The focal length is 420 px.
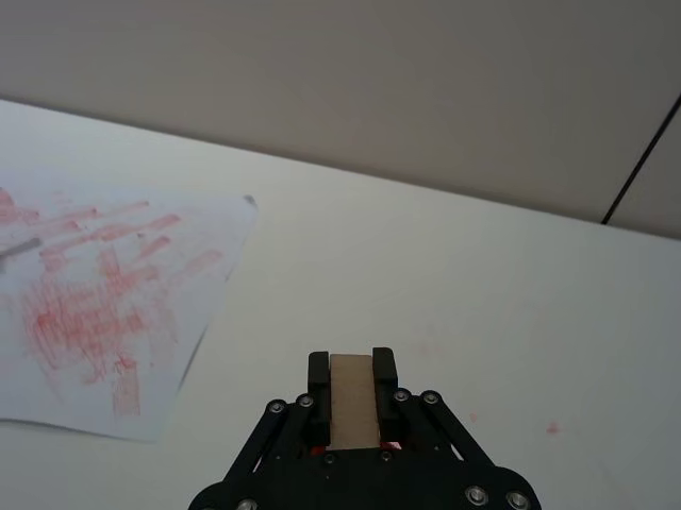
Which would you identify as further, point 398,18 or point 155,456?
point 398,18

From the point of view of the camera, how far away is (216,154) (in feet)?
1.35

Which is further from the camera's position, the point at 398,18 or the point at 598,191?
the point at 598,191

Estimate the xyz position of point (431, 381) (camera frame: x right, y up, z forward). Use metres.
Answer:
(0.055, -0.075, 0.248)

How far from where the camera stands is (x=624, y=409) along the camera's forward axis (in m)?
0.24

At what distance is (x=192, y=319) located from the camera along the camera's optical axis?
0.877ft

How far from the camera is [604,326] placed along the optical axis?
0.957ft

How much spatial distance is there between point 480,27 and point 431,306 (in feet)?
0.67

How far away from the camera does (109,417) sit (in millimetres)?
215

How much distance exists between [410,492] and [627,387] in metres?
0.23

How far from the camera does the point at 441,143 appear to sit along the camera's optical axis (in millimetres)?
370

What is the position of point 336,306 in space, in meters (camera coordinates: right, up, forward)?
(-0.001, -0.035, 0.288)

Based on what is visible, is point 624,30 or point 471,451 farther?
point 624,30

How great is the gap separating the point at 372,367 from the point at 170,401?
12.7cm

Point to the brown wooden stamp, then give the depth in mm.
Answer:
[353, 408], 150 mm

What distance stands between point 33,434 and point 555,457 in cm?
26.8

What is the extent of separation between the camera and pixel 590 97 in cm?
31.2

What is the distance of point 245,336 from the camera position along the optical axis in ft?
0.86
